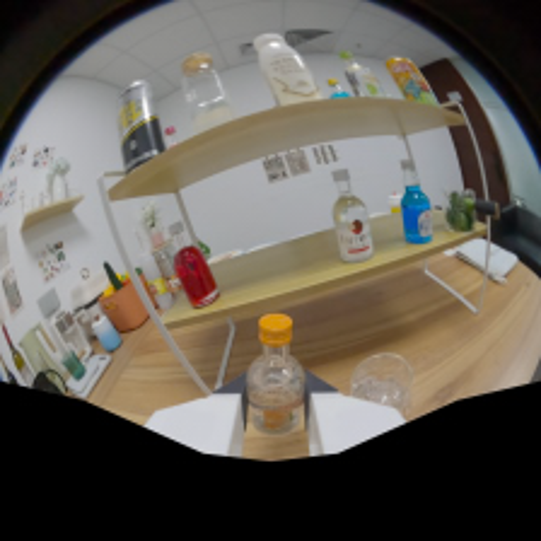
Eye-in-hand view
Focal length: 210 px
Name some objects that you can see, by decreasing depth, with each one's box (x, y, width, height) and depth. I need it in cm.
1. orange plant pot: [99, 283, 51, 50], 57.0 cm
2. wooden two-tier shelf: [101, 97, 384, 294], 24.7 cm
3. red liquid bottle: [174, 244, 46, 63], 21.9 cm
4. clear liquor bottle: [333, 169, 41, 94], 19.2 cm
5. blue liquid bottle: [401, 159, 31, 85], 18.5 cm
6. clear drinking glass: [350, 353, 63, 65], 18.5 cm

